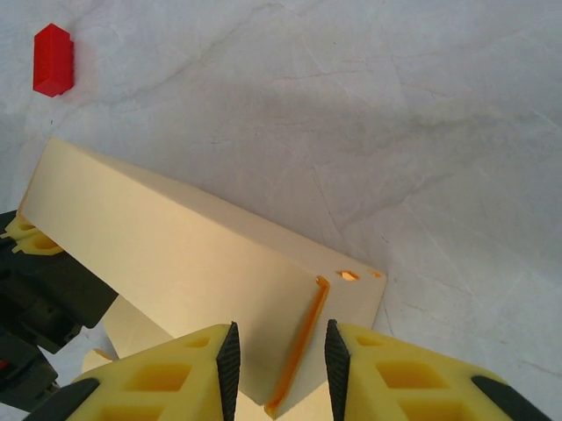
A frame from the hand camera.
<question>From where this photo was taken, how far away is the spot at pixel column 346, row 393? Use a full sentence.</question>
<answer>In this image, the depth of the spot at pixel column 346, row 393 is roughly 7.2 centimeters.</answer>
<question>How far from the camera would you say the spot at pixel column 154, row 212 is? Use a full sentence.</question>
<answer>From the lens, the spot at pixel column 154, row 212 is about 12.4 centimeters away.</answer>
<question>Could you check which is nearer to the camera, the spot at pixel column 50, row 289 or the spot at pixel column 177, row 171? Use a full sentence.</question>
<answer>Depth-wise, of the spot at pixel column 50, row 289 and the spot at pixel column 177, row 171, the nearer is the spot at pixel column 50, row 289.</answer>
